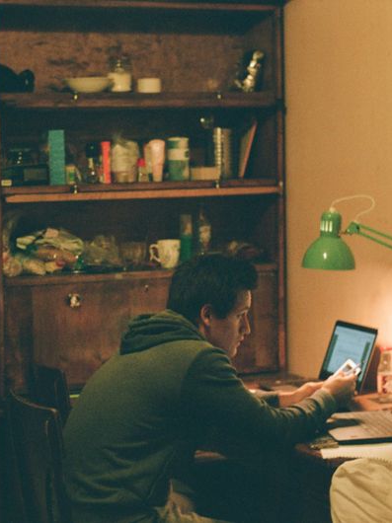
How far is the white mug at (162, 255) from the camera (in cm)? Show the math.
Endpoints: (149, 254), (180, 254)
True size ~ 13.3 cm
Size in pixels = 180 - 149 = 31 px
Focal length ~ 1030 px
Distance from the camera = focal length * true size / size in pixels = 1030 * 13.3 / 31 = 441.9 cm
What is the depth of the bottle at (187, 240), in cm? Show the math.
Endpoints: (186, 214), (186, 260)
True size ~ 20.8 cm
Size in pixels = 260 - 214 = 46 px
Distance from the camera = focal length * true size / size in pixels = 1030 * 20.8 / 46 = 465.7 cm
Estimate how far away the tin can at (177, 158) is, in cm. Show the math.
Endpoints: (177, 136), (177, 181)
True size ~ 19.3 cm
Size in pixels = 181 - 136 = 45 px
Distance from the camera = focal length * true size / size in pixels = 1030 * 19.3 / 45 = 441.8 cm
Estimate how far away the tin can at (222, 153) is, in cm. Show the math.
Endpoints: (221, 127), (223, 179)
True size ~ 23.2 cm
Size in pixels = sqrt((223 - 221)**2 + (179 - 127)**2) = 52 px
Distance from the camera = focal length * true size / size in pixels = 1030 * 23.2 / 52 = 459.5 cm
